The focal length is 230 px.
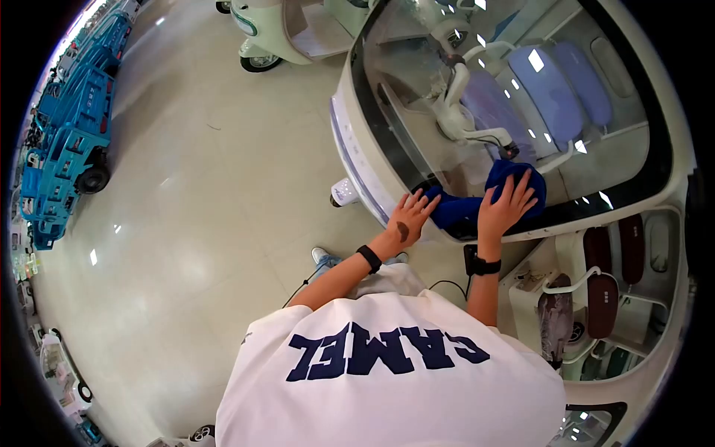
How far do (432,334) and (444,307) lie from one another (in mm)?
101

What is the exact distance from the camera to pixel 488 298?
0.41 meters

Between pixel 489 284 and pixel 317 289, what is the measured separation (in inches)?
14.27

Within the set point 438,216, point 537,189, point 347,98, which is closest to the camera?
point 537,189

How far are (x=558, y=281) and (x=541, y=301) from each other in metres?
0.19

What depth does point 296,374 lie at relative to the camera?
22.6 centimetres

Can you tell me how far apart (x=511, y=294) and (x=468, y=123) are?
1.27 metres

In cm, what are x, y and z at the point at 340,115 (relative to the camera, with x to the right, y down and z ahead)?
(-5.4, -39.9, 75.5)

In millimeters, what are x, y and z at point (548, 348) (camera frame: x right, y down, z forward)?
(1365, 865, 996)

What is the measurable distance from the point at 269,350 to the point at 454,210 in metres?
0.48

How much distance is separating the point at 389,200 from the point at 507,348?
590 millimetres

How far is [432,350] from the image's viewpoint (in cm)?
24.2

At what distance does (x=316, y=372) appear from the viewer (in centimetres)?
22.2

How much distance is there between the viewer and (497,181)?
0.38m

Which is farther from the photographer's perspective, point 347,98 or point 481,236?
point 347,98

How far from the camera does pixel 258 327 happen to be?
372 millimetres

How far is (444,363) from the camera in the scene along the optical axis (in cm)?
21.5

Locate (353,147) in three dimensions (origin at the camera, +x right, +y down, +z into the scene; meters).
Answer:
(-0.006, -0.266, 0.738)

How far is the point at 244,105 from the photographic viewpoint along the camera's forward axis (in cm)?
148.2

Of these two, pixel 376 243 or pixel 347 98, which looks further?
pixel 347 98

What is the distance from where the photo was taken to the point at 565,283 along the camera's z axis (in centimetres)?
97.5

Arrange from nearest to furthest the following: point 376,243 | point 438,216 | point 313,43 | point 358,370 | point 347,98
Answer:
point 358,370, point 376,243, point 438,216, point 347,98, point 313,43

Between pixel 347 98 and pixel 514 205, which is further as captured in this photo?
pixel 347 98
